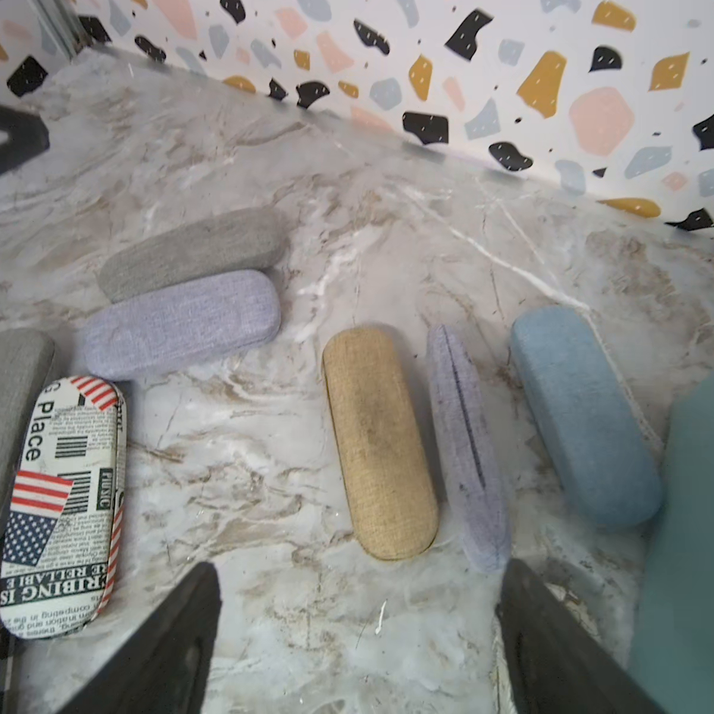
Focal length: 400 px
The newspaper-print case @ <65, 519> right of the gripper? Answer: No.
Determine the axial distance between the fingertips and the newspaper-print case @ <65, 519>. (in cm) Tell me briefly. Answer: I'd say 12.8 cm.
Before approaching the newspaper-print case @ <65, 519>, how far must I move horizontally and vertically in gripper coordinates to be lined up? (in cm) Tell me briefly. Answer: You'd move 19.8 cm left and 12.2 cm down.
